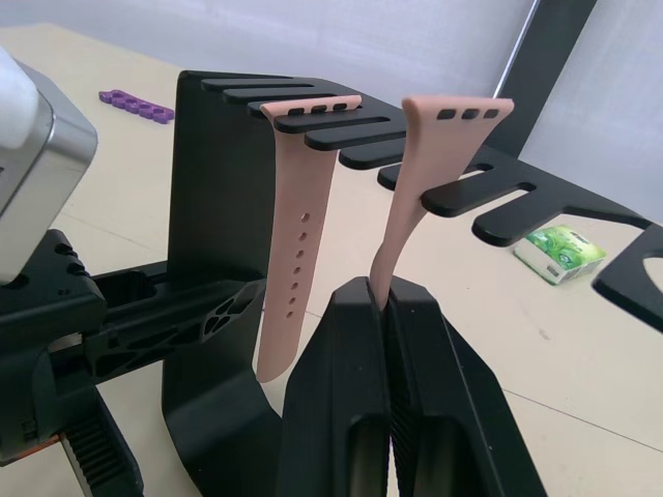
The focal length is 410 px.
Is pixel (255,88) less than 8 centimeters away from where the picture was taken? no
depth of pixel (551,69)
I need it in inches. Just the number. 24.6
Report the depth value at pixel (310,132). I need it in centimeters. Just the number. 9.4
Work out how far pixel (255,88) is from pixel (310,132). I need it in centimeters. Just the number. 3.1
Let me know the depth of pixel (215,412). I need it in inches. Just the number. 8.4
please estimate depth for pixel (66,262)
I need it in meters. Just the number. 0.116
